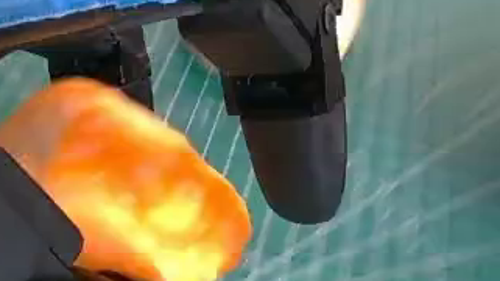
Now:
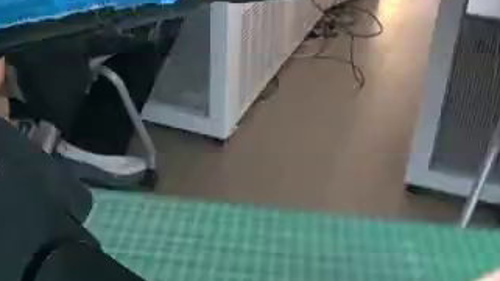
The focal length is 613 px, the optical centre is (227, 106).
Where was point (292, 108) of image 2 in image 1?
out of view
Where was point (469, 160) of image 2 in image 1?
out of view
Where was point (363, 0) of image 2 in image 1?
out of view
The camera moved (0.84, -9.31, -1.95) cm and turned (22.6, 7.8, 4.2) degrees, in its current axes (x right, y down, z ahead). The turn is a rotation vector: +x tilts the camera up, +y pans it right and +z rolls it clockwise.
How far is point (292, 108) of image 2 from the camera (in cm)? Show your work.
In image 1: out of view, so can't triangulate
Depth by eye ≈ 212.1 cm
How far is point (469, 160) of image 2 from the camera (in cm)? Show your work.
In image 1: out of view, so can't triangulate
Depth by eye ≈ 160.0 cm
